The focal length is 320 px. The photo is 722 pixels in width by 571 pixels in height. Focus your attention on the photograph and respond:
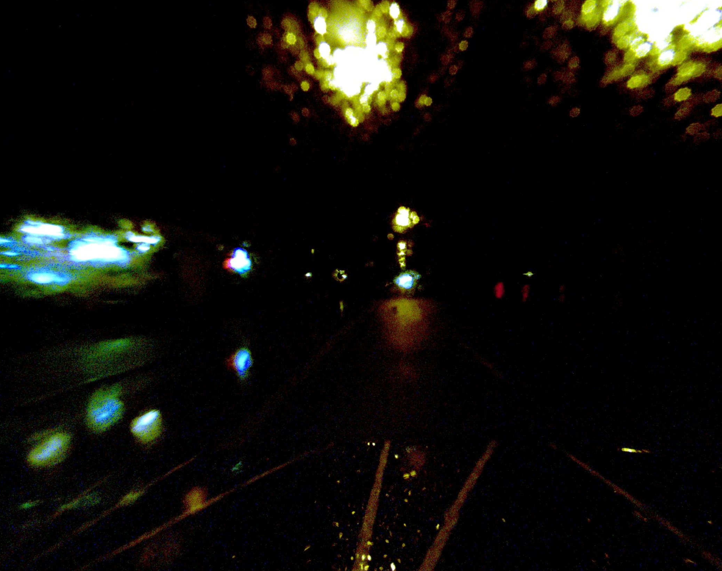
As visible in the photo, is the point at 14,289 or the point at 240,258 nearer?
the point at 14,289

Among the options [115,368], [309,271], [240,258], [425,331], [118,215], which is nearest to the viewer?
[115,368]

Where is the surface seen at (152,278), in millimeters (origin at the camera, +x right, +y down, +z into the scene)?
(-7917, -276, 12999)

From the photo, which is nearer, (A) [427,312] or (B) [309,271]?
(A) [427,312]

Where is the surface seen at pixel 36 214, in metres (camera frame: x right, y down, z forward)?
(-8.29, -1.85, 8.99)

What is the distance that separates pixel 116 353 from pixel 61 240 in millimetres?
5675

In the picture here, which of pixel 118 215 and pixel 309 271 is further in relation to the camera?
pixel 309 271

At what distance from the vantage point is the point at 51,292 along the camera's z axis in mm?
10937

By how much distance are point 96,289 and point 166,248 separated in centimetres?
318

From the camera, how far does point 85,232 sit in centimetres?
951

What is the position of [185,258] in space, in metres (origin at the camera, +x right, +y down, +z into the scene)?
(-7.56, -1.17, 14.67)

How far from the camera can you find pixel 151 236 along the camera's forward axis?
10501mm

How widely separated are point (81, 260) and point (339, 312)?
1012 cm

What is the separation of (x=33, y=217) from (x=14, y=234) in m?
2.08

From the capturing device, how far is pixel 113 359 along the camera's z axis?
7348mm

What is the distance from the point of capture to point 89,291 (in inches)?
435

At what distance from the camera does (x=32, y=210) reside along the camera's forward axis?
8.98 meters

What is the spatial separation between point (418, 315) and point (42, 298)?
39.5 feet

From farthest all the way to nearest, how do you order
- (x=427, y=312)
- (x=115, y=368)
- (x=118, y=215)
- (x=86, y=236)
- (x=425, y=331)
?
(x=427, y=312) > (x=86, y=236) > (x=118, y=215) > (x=425, y=331) > (x=115, y=368)

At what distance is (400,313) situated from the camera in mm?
13520

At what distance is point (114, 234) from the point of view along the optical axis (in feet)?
32.0

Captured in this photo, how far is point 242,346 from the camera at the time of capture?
9.58m

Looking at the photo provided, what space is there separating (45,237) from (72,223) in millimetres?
2799
